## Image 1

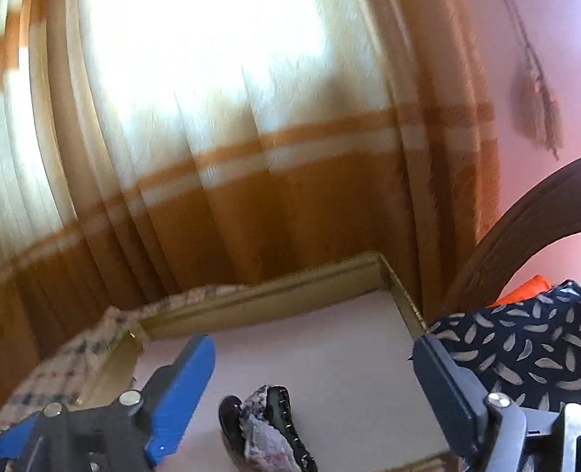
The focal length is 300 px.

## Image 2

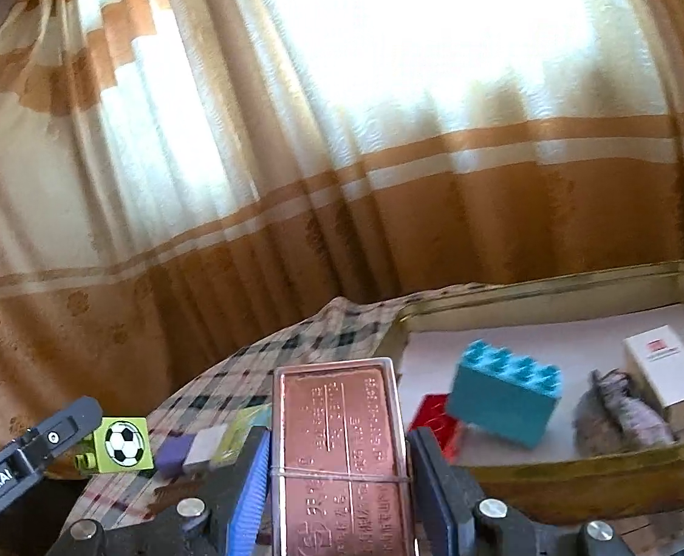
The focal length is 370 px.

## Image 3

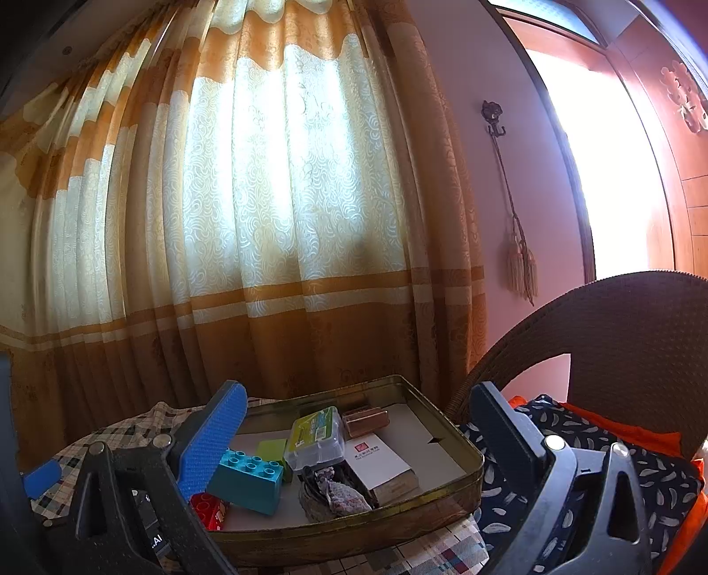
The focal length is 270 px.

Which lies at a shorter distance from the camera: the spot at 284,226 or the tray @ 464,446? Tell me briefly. The tray @ 464,446 is the nearer one.
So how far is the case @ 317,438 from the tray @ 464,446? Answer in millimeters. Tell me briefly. It comes to 127 millimetres.
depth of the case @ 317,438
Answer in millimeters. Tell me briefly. The camera is 217 millimetres from the case @ 317,438.
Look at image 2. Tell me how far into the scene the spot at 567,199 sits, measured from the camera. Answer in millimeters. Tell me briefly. I'd estimate 456 millimetres.
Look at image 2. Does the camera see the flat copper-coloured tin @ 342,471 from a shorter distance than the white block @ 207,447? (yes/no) Yes.
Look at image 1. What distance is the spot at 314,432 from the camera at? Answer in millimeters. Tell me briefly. Depth: 162 millimetres.
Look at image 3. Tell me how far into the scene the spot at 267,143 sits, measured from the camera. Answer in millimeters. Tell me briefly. Roughly 537 millimetres.
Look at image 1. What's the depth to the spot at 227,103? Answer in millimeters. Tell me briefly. Somewhere near 513 millimetres.
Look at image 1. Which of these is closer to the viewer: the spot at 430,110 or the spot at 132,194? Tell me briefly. the spot at 430,110
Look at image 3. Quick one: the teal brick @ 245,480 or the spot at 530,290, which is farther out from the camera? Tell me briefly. Probably the spot at 530,290.
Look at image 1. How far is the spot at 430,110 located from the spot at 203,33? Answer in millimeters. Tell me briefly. I get 414 millimetres.
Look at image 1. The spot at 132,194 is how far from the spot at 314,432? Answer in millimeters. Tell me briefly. They're about 611 millimetres apart.
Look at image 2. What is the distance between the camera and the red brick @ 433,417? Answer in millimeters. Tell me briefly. Roughly 223 millimetres.
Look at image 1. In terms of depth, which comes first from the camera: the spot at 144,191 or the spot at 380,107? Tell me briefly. Pretty sure it's the spot at 380,107.
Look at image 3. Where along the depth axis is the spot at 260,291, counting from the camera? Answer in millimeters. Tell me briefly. It's roughly 556 millimetres from the lens.
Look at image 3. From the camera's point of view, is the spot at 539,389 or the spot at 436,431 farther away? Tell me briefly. The spot at 539,389 is deeper.
